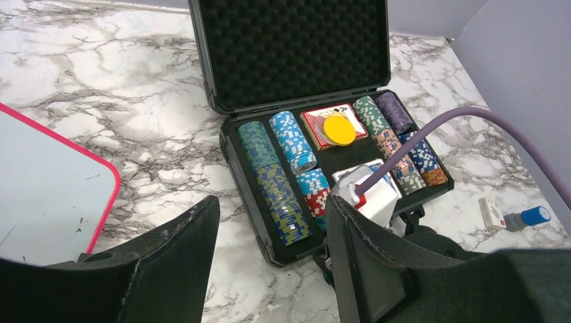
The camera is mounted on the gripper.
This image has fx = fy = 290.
1. Can I get the width of the poker chip seen at (292, 140)?
3.5cm
2. How long is the poker chip seen at (292, 140)?
9.1cm
